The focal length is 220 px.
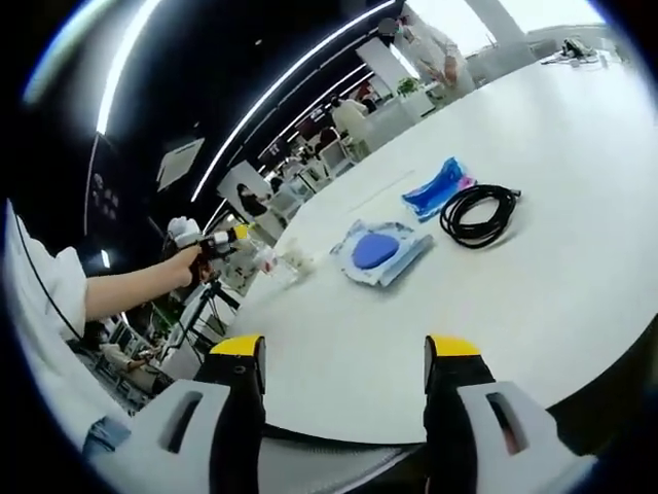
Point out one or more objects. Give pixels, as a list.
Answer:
- white table [576, 134]

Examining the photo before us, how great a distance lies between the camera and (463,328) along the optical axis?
0.175 meters

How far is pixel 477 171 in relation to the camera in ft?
1.092

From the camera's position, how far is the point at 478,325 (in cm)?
16.4

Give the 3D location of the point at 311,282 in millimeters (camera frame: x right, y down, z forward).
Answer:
(-64, 93, 485)

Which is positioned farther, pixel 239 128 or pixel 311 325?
pixel 239 128

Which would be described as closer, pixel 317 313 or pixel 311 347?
pixel 311 347

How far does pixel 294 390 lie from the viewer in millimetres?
258

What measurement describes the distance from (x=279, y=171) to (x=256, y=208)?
32.26 inches

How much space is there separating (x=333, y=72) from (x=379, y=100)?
151.9 cm

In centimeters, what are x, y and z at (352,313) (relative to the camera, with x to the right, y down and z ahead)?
(1.9, 10.7, 31.1)

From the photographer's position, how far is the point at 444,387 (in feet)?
0.194

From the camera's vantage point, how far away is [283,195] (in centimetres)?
326.4

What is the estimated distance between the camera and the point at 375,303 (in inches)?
11.59

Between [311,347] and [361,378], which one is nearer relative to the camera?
[361,378]

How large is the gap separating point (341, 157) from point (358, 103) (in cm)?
81.0

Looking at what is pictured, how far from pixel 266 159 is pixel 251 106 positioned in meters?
1.376

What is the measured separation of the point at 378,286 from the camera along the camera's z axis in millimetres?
316
